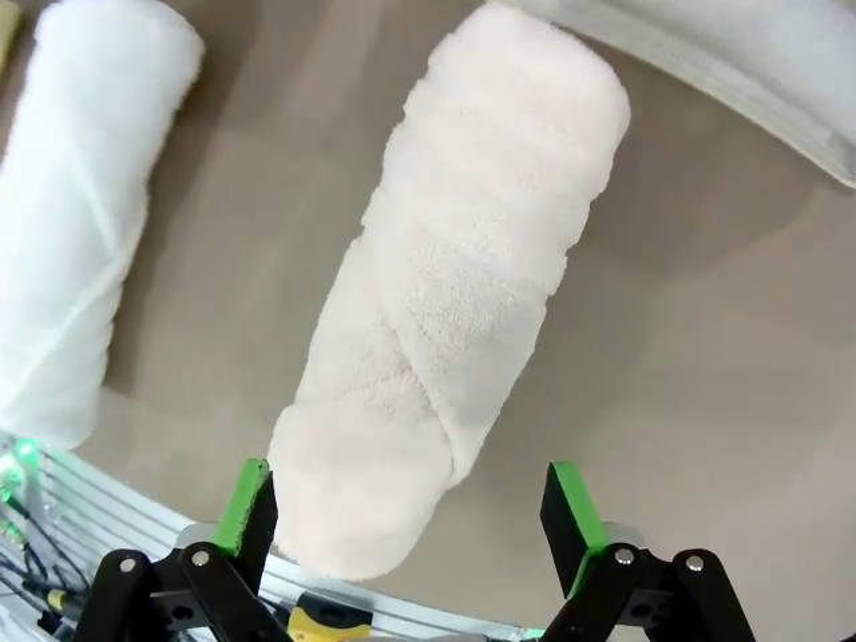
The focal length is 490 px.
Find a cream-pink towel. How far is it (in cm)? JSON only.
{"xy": [455, 293], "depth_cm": 14.1}
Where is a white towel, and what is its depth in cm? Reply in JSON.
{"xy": [74, 226], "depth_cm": 15.6}
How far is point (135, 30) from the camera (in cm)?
13.3
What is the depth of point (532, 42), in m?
0.119
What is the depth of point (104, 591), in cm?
6.9
